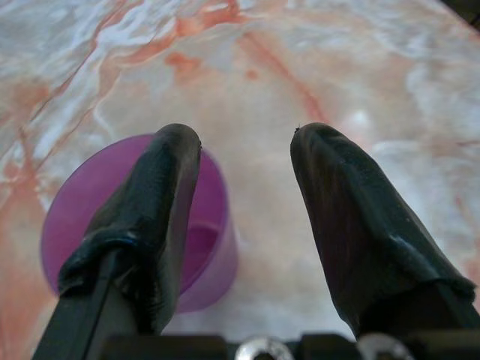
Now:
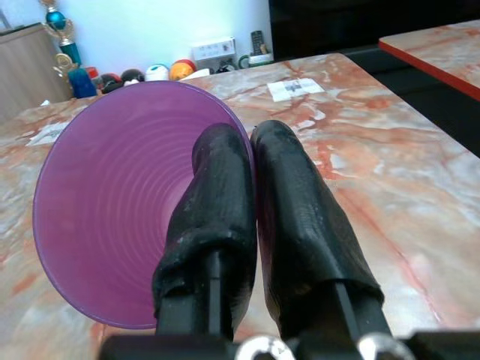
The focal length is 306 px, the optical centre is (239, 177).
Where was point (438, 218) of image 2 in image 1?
[349, 48]
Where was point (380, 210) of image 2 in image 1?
[290, 49]
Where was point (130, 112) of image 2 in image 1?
moved
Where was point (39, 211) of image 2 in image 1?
moved
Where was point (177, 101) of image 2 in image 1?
moved
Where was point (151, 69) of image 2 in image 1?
out of view
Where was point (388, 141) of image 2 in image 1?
out of view
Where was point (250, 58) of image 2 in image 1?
out of view
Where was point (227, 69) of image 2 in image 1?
out of view
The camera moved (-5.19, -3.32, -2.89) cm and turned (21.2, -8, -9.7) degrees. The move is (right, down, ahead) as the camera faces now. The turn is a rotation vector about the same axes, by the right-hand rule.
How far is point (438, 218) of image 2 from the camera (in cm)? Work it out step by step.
Match in image 1: (349, 48)
Lens distortion: small
With the camera's turn undone = (349, 48) rotated by (-21.2, 8, 9.7) degrees = (401, 187)
Parallax in x = 401 − 438 = -37 px
Pixels from centre = 401 − 239 = 162 px
Depth = (focal length × move right − pixels from centre × move ahead) / parallax = (306 × (-5.19) − 162 × (-2.89)) / (-37) = (-1588.14 − (-468.18)) / (-37) = -1119.96 / (-37) = 30.3 cm
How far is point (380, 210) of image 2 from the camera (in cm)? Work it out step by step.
Match in image 1: (290, 49)
Lens distortion: small
With the camera's turn undone = (290, 49) rotated by (-21.2, 8, 9.7) degrees = (341, 180)
Parallax in x = 341 − 380 = -39 px
Pixels from centre = 341 − 239 = 102 px
Depth = (focal length × move right − pixels from centre × move ahead) / parallax = (306 × (-5.19) − 102 × (-2.89)) / (-39) = (-1588.14 − (-294.78)) / (-39) = -1293.36 / (-39) = 33.2 cm
